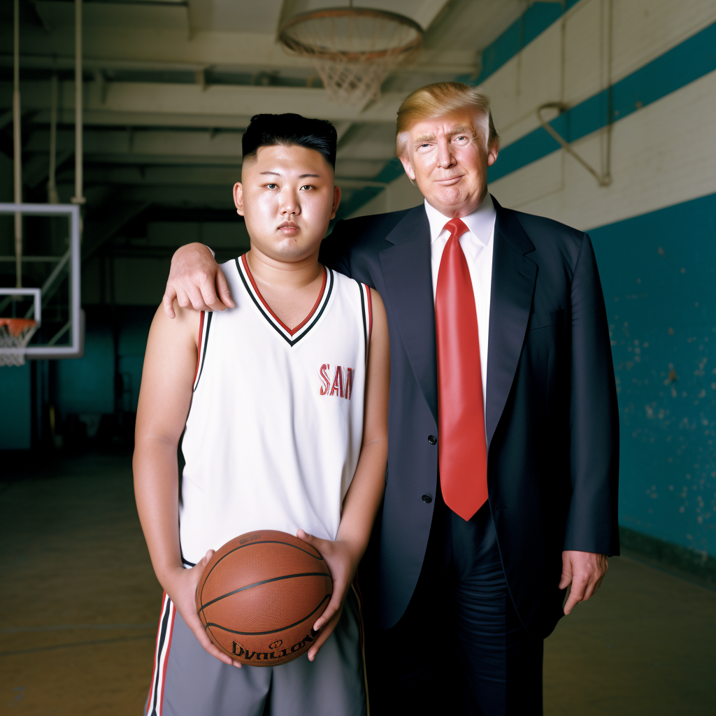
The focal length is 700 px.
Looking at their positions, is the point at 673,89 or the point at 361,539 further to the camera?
the point at 673,89

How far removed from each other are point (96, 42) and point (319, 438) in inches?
249

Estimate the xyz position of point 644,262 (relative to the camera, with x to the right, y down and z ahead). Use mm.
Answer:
(1909, -636, 4676)

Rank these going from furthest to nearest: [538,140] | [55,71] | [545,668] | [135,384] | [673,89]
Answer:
[135,384] → [55,71] → [538,140] → [673,89] → [545,668]

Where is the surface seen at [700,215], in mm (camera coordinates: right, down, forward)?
(2023, -843, 4137)

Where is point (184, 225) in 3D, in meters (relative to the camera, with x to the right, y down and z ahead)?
(-3.47, -2.65, 14.02)

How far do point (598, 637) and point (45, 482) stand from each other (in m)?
6.86

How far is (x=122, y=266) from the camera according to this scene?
45.3ft

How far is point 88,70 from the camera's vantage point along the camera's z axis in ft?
23.9

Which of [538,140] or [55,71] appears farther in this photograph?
[55,71]

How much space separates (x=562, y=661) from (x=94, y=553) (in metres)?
3.47

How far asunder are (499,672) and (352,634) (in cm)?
42

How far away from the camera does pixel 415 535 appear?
61.7 inches

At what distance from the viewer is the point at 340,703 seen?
4.44ft

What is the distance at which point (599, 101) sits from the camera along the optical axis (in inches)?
199

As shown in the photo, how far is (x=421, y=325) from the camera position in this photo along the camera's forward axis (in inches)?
62.7

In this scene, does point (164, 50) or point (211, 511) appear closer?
point (211, 511)

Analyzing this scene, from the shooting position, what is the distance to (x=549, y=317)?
64.5 inches

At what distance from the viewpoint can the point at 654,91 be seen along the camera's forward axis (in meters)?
4.47

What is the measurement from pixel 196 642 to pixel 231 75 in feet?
24.5

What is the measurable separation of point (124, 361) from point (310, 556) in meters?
13.3

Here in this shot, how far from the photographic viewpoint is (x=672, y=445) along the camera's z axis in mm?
4445

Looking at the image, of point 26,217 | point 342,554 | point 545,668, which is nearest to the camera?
point 342,554
